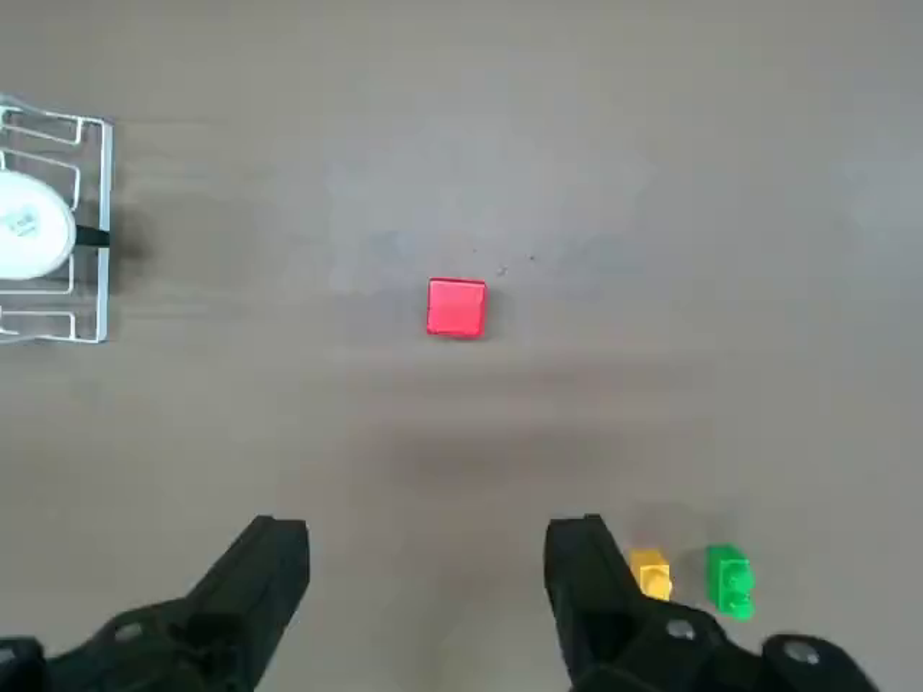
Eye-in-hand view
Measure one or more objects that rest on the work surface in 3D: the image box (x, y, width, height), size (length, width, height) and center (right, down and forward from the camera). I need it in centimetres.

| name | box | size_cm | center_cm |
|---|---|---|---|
| green toy brick | [707, 544, 47, 76] | [6.2, 3.3, 4.7] | [29.0, 25.4, 60.0] |

